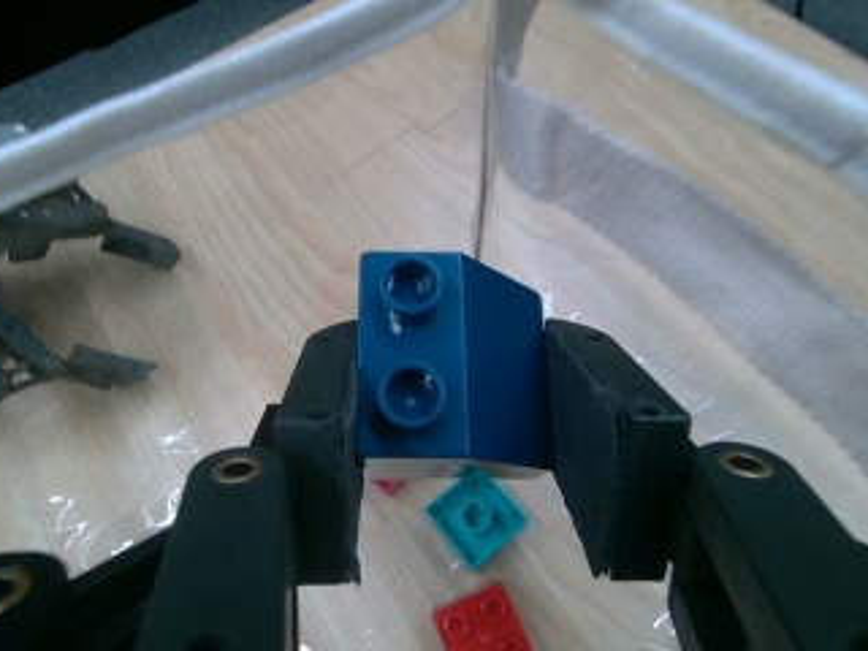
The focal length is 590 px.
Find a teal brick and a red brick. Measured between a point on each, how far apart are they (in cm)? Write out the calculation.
Teal brick: pixel (478, 514), depth ~ 25.0 cm
Red brick: pixel (489, 625), depth ~ 23.1 cm
Difference across the image ~ 3.8 cm
Depth difference = 25.0 - 23.1 = 1.9 cm
Straight-line distance = sqrt(difference across the image**2 + depth difference**2) = sqrt(3.8**2 + 1.9**2) = 4.2 cm
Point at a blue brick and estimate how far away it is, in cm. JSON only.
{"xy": [454, 340], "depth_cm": 9.1}
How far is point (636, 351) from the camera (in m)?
0.30
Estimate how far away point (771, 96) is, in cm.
10.0
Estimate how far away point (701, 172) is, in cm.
34.4
